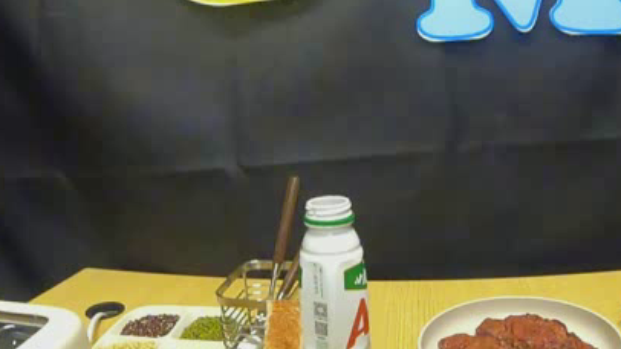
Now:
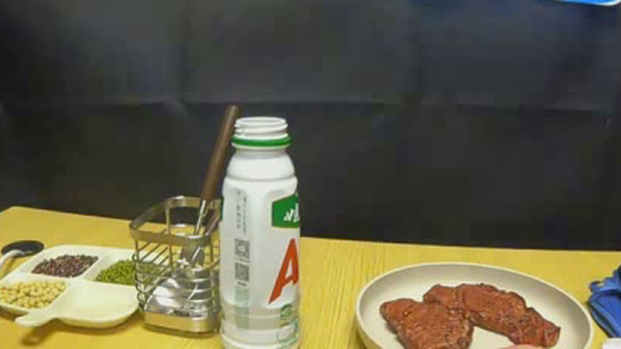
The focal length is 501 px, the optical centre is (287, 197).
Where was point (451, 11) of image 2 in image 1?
[481, 56]
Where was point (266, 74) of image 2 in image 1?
[316, 132]
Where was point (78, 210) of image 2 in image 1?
[151, 269]
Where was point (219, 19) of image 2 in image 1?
[265, 82]
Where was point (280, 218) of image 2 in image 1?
[351, 282]
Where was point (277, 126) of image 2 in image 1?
[342, 206]
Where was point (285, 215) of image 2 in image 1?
[355, 279]
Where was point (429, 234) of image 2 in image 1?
[478, 269]
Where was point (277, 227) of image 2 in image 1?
[349, 290]
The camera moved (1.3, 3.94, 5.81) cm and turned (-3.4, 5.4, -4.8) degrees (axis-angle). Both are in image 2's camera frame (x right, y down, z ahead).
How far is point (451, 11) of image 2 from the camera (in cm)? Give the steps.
Match in image 1: (481, 56)
Lens distortion: too large to triangulate
Depth ≈ 61.4 cm
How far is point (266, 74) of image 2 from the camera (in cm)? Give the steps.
Match in image 1: (316, 132)
Lens distortion: too large to triangulate
Depth ≈ 65.9 cm
